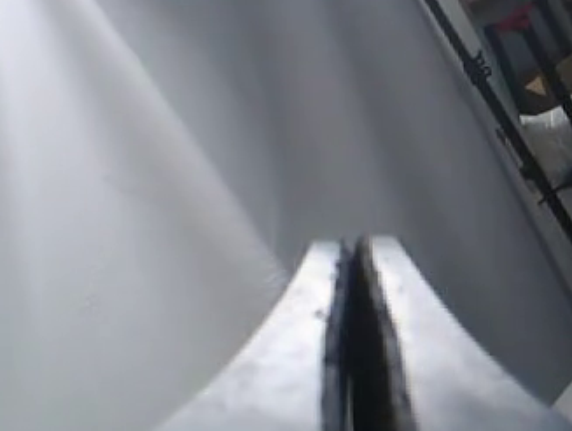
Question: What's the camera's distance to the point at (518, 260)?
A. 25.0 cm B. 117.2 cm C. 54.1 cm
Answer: B

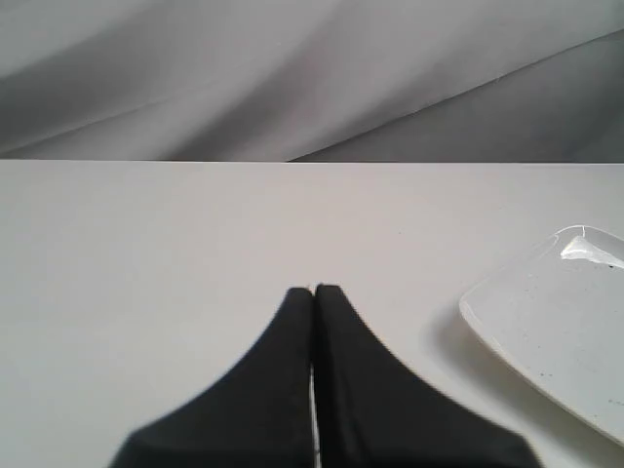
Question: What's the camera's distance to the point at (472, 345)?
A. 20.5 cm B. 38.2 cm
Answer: B

